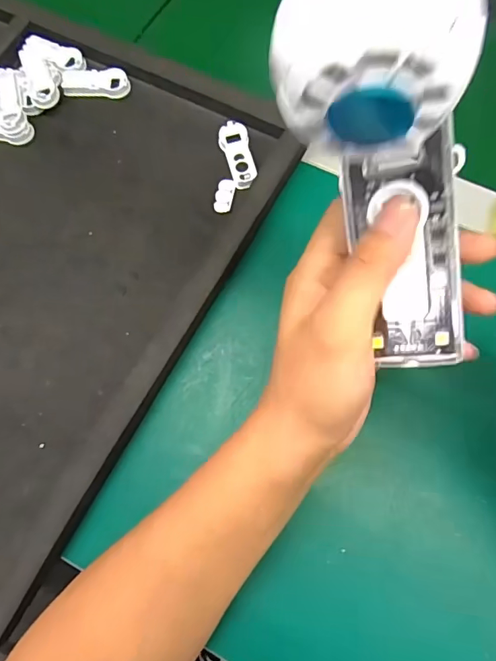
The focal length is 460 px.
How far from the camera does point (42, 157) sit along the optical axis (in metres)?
0.388

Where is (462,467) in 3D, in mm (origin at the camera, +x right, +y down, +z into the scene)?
(148, 95, 310)

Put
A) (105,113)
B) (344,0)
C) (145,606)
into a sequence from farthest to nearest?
(105,113) > (145,606) > (344,0)

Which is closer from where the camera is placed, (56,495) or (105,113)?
(56,495)

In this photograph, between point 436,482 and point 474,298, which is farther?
point 436,482

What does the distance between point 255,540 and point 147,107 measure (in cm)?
34.7

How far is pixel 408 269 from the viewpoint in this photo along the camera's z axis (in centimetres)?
20.0

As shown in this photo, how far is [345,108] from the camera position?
0.151 m

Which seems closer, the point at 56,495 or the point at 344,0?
the point at 344,0

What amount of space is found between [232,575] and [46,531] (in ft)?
0.417

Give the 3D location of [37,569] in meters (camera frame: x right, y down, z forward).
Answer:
(-0.130, 0.148, 0.273)

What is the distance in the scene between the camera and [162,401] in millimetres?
331

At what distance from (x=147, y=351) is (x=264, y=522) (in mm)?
145

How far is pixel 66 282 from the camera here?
35.1 centimetres

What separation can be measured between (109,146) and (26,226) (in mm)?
94

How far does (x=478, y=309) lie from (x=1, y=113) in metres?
0.388

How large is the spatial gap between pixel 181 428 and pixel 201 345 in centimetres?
6.2

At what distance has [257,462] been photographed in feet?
0.712

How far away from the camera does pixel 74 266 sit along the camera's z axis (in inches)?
14.04

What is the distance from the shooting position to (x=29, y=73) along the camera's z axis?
15.51 inches

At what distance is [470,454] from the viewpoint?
0.312m

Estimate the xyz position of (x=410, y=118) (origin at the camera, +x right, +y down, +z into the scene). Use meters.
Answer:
(0.052, -0.067, 0.150)

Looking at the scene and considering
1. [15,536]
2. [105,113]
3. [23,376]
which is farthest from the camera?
[105,113]
